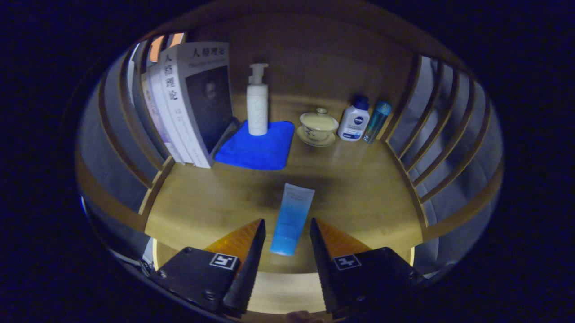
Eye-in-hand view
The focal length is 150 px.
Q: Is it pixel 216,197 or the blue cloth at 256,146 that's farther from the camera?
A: The blue cloth at 256,146.
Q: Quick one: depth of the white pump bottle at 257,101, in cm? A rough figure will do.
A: 23 centimetres.
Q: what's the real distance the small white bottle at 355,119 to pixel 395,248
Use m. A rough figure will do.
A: 0.29 metres.
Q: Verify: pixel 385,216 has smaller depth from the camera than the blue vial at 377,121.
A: Yes.
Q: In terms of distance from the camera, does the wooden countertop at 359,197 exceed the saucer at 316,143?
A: No.
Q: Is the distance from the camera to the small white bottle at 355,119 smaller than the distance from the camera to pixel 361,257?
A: No.
